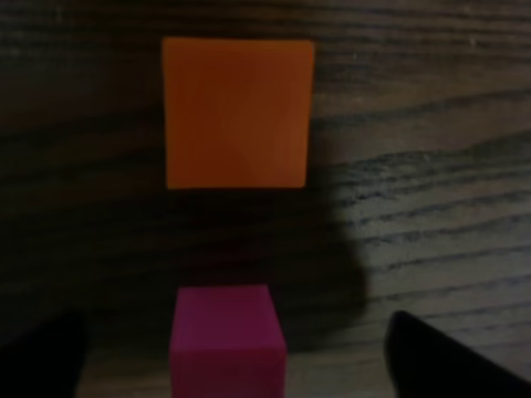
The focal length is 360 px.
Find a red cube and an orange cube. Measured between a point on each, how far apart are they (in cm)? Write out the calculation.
Red cube: pixel (228, 344), depth ≈ 7.6 cm
Orange cube: pixel (237, 81), depth ≈ 6.9 cm
Offset in the image plane ≈ 5.4 cm
Depth offset = 7.6 - 6.9 = 0.7 cm
Straight-line distance = √(offset in the image plane² + depth offset²) = √(5.4² + 0.7²) = 5.4 cm
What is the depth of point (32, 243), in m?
0.095
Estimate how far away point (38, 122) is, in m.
0.086
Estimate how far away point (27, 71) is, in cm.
8.3
